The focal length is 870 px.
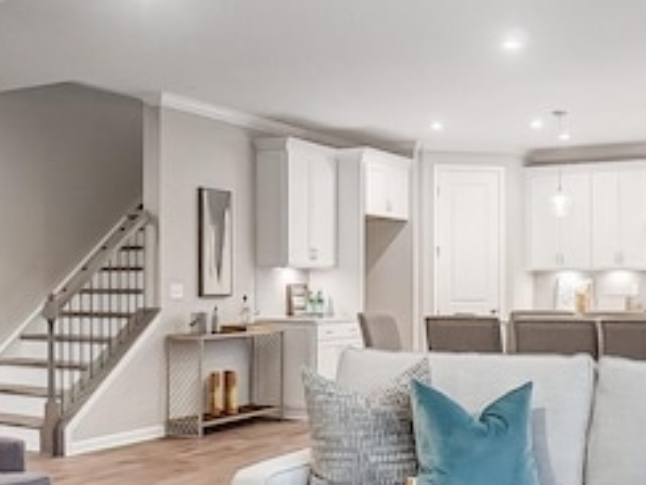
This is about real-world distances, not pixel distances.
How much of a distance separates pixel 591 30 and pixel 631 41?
35 cm

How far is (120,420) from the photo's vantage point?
6825mm

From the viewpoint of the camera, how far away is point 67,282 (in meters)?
7.77

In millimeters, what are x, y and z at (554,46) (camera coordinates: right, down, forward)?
(1451, -1211, 5398)

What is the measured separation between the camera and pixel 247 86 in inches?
268

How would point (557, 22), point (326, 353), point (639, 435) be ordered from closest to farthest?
point (639, 435) < point (557, 22) < point (326, 353)

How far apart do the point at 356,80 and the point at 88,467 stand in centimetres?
326

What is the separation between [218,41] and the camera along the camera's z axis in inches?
220

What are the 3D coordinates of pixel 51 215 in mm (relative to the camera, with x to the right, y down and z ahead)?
(-2349, -205, 8240)

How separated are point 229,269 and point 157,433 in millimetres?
1521

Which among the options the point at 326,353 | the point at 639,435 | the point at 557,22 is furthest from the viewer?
the point at 326,353

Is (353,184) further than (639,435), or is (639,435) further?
(353,184)

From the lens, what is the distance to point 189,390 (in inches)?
291

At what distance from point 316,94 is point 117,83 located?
145 centimetres

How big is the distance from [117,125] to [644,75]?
4.81 meters

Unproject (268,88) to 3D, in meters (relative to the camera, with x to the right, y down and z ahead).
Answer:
(-0.37, -1.14, 6.87)

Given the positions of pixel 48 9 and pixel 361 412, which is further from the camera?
pixel 48 9

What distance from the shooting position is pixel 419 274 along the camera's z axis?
8913 mm

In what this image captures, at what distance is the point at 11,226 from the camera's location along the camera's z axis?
816 centimetres

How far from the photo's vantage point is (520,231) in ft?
30.2

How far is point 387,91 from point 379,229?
2.60 metres

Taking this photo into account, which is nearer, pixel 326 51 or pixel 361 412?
pixel 361 412

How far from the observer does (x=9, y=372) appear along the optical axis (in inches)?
301
